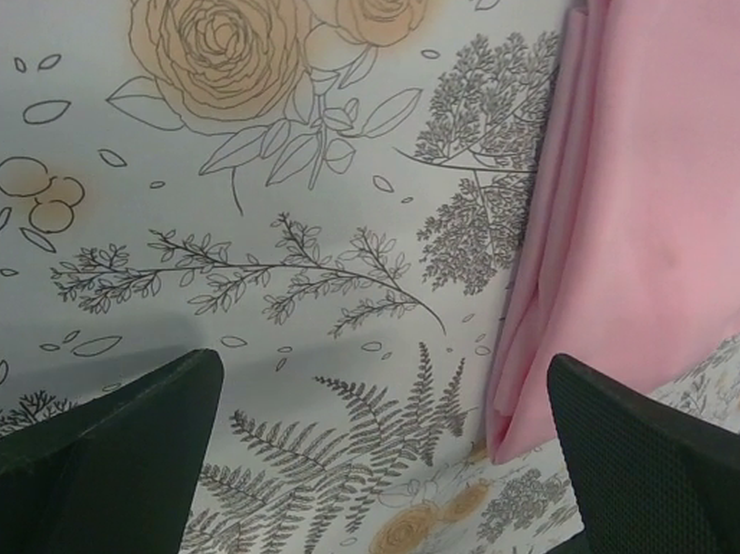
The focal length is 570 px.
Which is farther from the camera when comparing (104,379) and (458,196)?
(458,196)

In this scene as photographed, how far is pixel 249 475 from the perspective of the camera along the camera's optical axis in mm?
192

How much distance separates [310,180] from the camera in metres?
0.151

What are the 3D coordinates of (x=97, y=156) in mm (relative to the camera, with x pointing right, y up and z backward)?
(-57, 25, -120)

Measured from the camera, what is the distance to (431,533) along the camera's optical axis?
28.6cm

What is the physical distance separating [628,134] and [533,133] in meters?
0.031

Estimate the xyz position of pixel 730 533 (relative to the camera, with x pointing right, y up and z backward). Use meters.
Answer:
(0.045, -0.032, -0.068)

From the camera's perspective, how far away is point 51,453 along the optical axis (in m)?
0.080

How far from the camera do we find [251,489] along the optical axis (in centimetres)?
19.6

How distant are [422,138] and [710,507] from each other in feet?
0.392

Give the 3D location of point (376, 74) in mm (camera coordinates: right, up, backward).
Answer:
(2, 52, -146)

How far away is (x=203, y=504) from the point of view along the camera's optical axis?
0.187m

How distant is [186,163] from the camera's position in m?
0.131

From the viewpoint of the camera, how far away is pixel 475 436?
10.35 inches

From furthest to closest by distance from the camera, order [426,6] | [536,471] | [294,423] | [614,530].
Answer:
[536,471] → [294,423] → [426,6] → [614,530]

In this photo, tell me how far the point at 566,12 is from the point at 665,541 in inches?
5.86

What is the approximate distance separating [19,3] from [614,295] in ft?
0.679

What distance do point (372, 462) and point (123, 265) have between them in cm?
13.5

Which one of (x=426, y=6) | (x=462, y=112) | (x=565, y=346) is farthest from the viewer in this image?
(x=565, y=346)

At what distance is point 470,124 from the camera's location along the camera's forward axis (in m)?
0.171

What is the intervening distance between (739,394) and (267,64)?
1.698ft

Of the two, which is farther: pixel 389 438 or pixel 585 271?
pixel 389 438
